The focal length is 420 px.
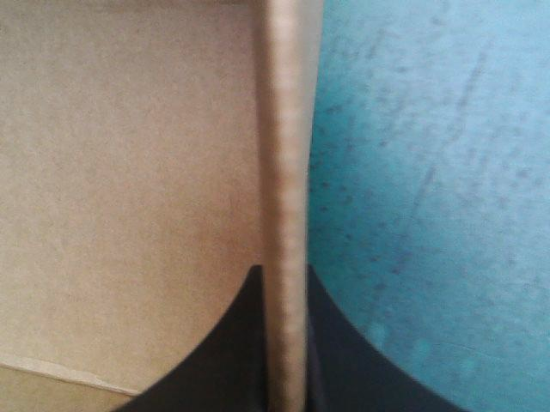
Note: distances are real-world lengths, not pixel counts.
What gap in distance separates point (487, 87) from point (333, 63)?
0.228 ft

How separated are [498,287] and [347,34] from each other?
0.446 ft

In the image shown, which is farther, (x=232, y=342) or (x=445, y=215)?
(x=445, y=215)

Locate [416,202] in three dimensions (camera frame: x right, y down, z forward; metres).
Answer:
(0.067, 0.008, 0.199)

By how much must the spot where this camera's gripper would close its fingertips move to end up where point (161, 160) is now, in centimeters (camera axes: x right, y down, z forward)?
(-4.6, -4.2, 4.7)

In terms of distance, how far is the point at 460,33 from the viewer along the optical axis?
0.630 ft

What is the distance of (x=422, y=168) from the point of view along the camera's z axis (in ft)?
0.650

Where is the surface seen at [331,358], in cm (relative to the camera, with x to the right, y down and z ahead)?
(1.0, 3.0, 7.5)

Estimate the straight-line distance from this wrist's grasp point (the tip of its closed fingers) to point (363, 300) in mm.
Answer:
98

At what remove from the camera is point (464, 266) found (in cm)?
19.5

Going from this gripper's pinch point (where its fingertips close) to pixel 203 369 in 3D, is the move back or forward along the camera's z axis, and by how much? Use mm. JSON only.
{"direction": "back", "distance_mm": 51}

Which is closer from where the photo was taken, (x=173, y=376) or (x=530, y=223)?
(x=173, y=376)

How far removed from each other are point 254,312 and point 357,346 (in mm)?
23

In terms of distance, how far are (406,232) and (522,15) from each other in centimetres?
10.7

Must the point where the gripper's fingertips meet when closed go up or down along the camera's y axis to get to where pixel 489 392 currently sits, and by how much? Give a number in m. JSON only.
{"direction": "down", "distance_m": 0.062}

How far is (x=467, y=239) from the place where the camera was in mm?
194

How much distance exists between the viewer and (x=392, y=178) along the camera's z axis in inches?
7.94

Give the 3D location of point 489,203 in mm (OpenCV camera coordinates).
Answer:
(96, 8, 191)

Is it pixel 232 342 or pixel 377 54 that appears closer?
pixel 232 342

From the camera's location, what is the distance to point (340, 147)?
20.8 cm

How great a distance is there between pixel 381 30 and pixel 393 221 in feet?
0.297

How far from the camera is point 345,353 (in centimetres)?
7.7

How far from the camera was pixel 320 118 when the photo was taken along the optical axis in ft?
0.690

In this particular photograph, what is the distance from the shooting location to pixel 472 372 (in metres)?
0.196
